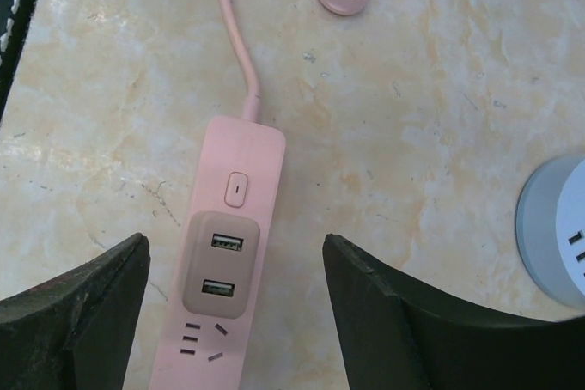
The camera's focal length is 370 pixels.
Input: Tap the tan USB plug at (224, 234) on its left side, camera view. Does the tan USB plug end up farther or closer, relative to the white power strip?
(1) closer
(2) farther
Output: 1
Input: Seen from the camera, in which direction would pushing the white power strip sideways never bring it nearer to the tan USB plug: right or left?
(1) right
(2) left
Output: 1
